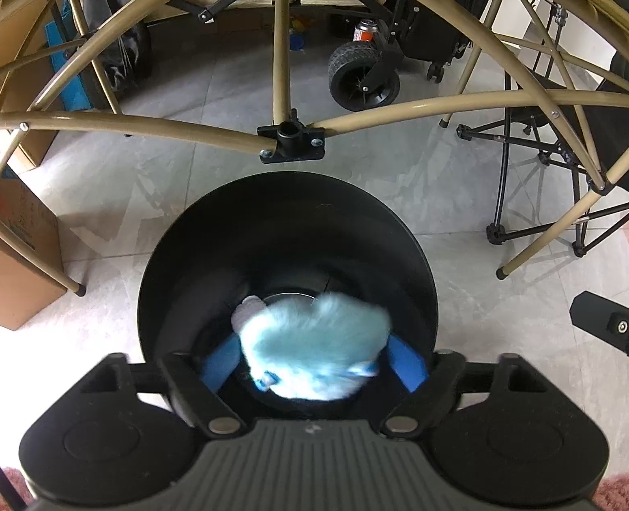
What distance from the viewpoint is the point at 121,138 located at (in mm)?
633

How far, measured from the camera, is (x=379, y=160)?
629 millimetres

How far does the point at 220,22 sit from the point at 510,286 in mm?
1264

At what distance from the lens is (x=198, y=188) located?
1.874ft

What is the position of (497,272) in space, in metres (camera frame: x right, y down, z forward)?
(0.369, 0.032, 0.530)

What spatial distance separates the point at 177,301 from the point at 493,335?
521 millimetres

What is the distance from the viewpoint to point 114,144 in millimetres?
623

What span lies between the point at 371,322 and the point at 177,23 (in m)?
1.424

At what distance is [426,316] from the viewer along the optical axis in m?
0.213

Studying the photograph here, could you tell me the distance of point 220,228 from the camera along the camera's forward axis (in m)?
0.258

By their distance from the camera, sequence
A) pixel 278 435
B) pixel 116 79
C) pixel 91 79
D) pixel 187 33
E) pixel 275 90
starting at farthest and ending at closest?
1. pixel 187 33
2. pixel 91 79
3. pixel 116 79
4. pixel 275 90
5. pixel 278 435

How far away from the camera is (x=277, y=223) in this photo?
28.7cm

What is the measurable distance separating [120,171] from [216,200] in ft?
1.748

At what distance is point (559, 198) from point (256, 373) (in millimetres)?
932

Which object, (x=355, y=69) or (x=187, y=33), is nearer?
(x=355, y=69)

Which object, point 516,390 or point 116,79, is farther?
point 116,79

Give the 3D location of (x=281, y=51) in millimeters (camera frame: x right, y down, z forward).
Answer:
(-29, -181, 224)

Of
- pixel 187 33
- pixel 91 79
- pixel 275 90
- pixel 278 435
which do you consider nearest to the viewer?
pixel 278 435

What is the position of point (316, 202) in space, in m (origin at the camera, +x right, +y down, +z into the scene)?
(0.001, -0.048, 0.275)

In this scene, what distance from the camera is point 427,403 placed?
66mm

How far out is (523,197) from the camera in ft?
2.081

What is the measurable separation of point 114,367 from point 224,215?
0.626 ft

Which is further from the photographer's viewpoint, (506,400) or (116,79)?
(116,79)
